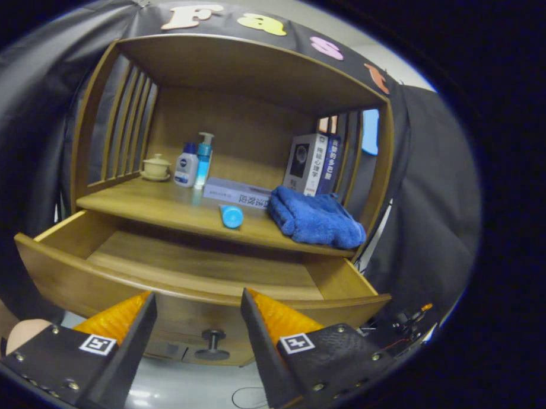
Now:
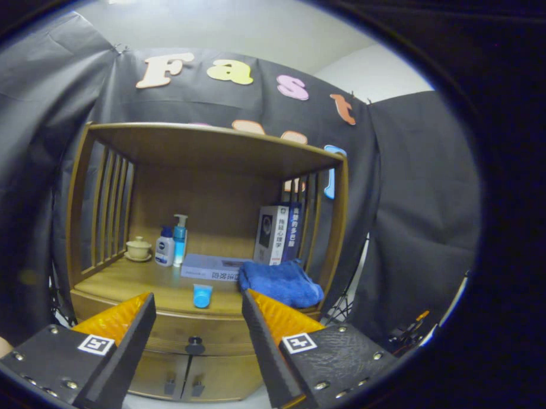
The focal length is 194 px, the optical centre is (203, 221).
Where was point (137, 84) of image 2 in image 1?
[162, 26]
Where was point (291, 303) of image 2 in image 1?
[333, 239]
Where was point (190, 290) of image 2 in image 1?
[216, 209]
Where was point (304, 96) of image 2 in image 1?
[339, 57]
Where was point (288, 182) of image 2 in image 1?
[324, 119]
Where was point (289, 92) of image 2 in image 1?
[323, 50]
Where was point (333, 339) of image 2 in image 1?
on the gripper
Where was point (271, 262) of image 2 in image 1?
[305, 192]
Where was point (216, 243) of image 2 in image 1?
[242, 171]
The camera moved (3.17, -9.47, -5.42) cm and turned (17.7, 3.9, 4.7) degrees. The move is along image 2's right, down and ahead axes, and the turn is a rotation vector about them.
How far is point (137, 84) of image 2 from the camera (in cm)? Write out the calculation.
Same point in image 1: (162, 26)
Lens distortion: too large to triangulate
Estimated depth ≈ 76.0 cm
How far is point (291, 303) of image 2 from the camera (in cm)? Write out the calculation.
Same point in image 1: (333, 239)
Lens distortion: too large to triangulate
Estimated depth ≈ 32.7 cm
